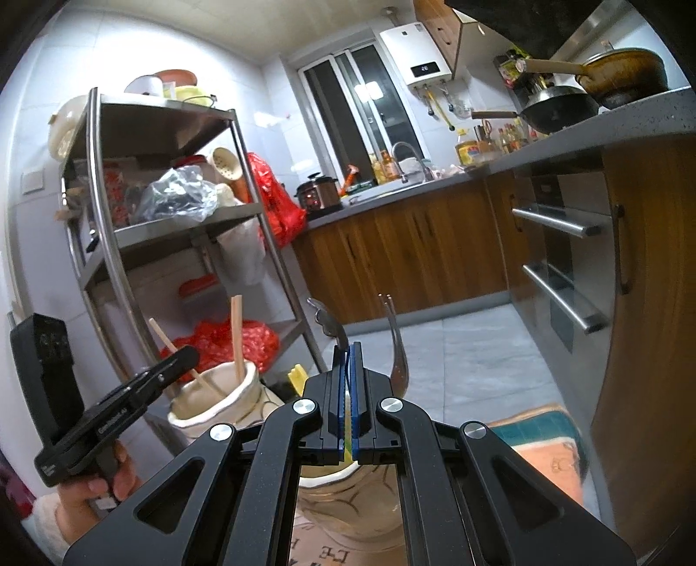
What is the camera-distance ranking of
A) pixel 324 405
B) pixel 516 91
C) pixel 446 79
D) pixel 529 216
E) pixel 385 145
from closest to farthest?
pixel 324 405
pixel 529 216
pixel 516 91
pixel 446 79
pixel 385 145

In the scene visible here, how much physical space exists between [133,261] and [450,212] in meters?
1.44

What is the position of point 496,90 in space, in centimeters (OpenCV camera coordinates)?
(96.7, -128.2, 119.0)

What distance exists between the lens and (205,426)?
133 mm

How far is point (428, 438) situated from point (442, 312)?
1.56m

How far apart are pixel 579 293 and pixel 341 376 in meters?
0.68

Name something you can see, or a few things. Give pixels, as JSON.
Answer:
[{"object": "metal utensil handle", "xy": [328, 321]}, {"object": "fork", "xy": [397, 348]}]

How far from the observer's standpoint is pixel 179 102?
51.7 centimetres

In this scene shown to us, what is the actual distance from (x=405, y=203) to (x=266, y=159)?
38.42 inches

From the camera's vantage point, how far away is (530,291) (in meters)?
0.93

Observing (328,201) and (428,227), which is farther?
(328,201)

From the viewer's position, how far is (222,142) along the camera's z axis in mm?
1173

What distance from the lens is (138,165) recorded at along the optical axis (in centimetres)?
55.8

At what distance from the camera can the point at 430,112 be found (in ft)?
5.24

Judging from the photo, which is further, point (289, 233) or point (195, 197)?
point (289, 233)

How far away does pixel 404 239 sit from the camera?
1.44 metres

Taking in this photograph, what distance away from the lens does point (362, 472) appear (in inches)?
4.46

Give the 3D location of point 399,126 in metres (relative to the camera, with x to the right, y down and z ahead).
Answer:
(0.408, -1.275, 1.830)
